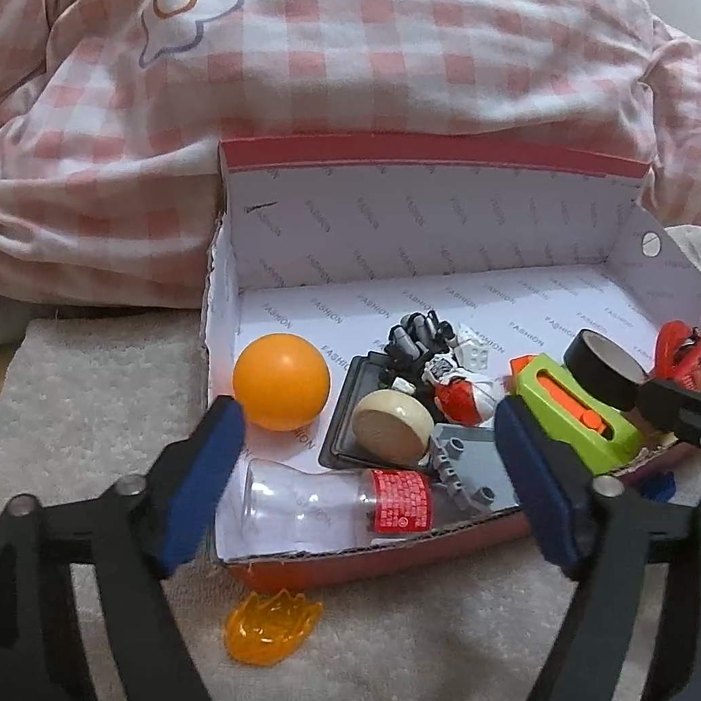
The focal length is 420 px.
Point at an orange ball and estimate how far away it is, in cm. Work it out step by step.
Location: (281, 375)
Endpoints: (232, 382), (330, 382)
Apparent size = 330 − 232 = 98 px
Physical size ≈ 3.8 cm
Depth = focal length × physical size ÷ apparent size = 420 × 3.8 ÷ 98 = 16.3 cm
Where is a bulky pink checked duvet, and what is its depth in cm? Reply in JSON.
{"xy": [43, 71], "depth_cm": 19.3}
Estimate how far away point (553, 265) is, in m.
0.281
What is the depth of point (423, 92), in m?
0.181
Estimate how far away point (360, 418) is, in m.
0.145
